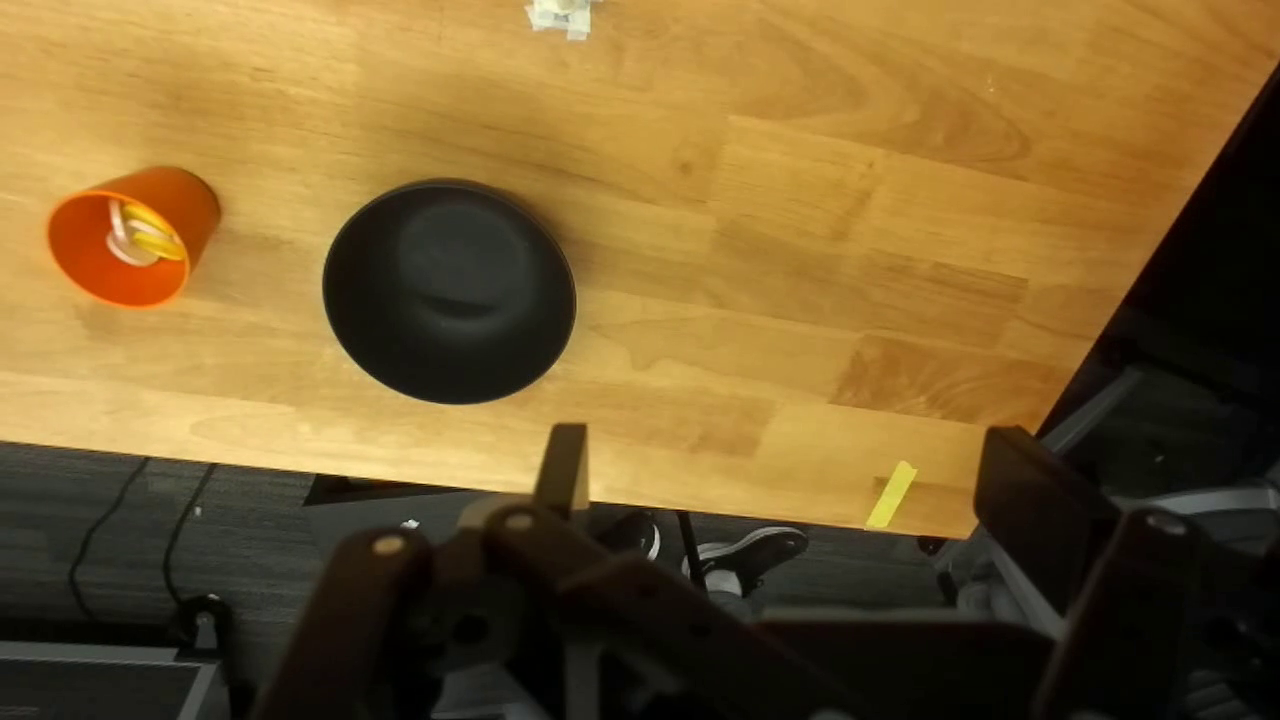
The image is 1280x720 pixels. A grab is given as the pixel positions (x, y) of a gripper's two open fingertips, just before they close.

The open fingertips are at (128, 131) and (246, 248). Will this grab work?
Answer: No

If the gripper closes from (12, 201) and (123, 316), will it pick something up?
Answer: No

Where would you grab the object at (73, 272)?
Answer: [[103, 161], [220, 262]]

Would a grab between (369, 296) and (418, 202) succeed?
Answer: No

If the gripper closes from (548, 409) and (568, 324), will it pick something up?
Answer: No

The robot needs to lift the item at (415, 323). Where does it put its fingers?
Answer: [[332, 227], [450, 274]]

